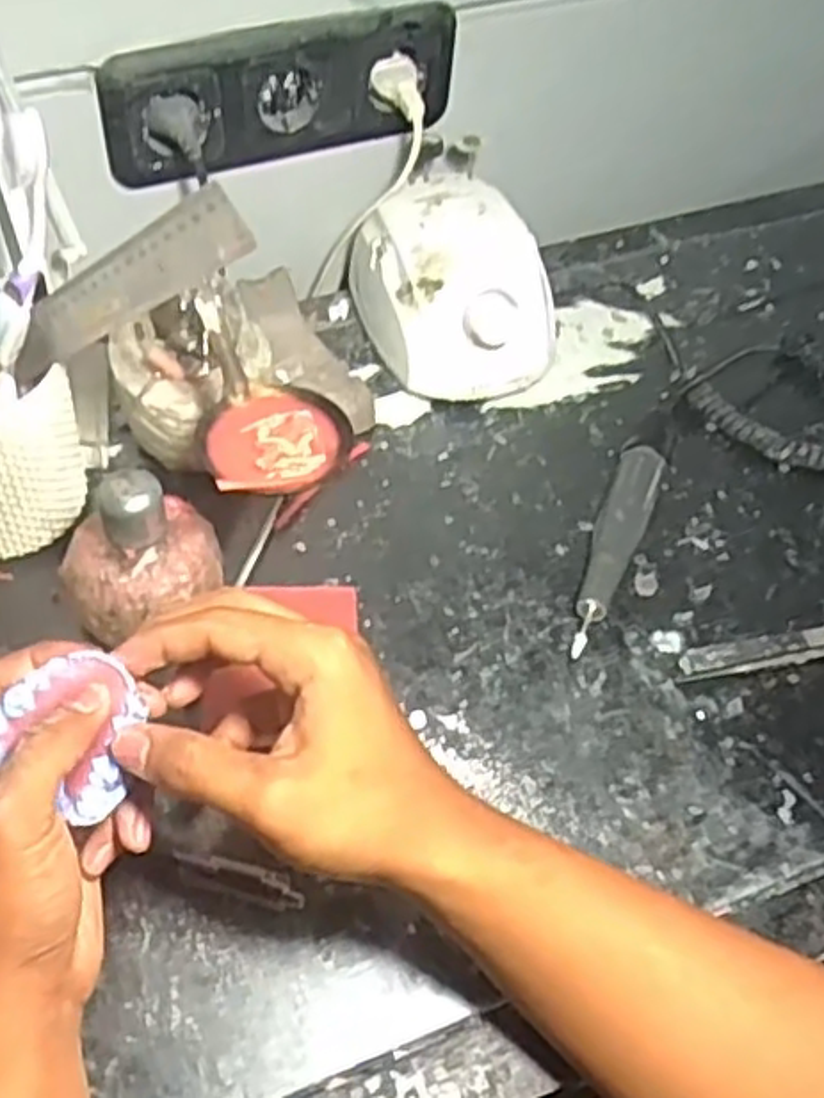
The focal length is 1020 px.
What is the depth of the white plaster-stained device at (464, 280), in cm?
65.1
